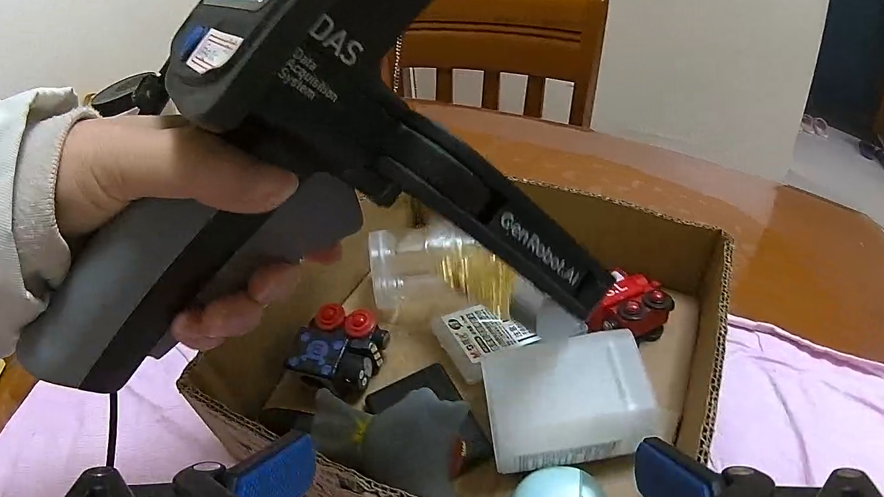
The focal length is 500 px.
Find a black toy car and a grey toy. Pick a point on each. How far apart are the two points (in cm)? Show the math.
Black toy car: at (339, 349), depth ≈ 28.0 cm
Grey toy: at (406, 445), depth ≈ 22.0 cm
Offset in the image plane ≈ 6.2 cm
Depth offset = 28.0 - 22.0 = 6.0 cm
Distance = √(offset in the image plane² + depth offset²) = √(6.2² + 6.0²) = 8.6 cm
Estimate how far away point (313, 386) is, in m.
0.30
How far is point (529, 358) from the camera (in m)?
0.25
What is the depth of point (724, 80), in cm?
162.1
